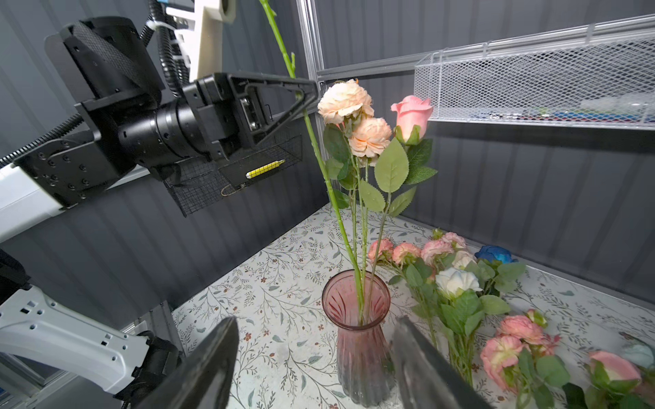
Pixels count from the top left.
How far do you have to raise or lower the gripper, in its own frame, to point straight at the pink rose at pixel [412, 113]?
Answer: up by 47 mm
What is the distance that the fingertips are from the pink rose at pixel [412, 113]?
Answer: 285 mm
